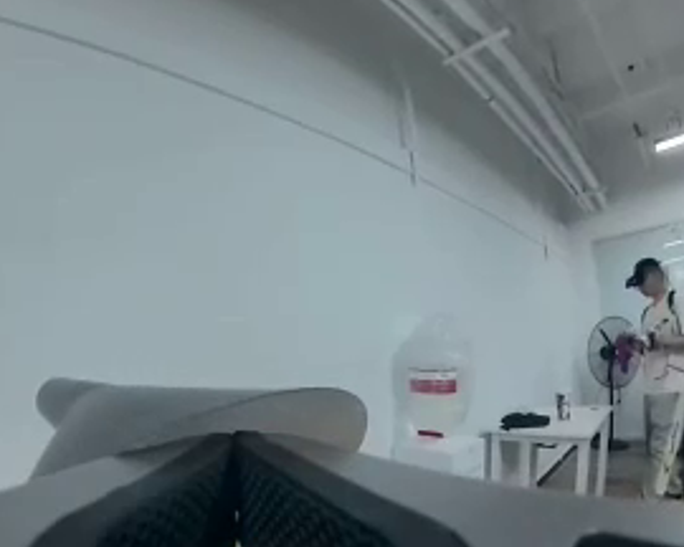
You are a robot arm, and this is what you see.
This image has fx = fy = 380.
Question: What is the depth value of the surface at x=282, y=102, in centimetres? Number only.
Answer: 142.6

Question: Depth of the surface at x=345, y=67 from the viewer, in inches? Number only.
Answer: 70.8

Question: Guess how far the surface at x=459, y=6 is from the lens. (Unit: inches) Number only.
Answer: 62.9

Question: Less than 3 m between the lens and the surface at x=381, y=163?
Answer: yes

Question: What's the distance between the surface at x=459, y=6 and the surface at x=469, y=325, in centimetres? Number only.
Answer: 166.7

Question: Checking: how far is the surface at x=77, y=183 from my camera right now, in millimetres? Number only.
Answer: 813

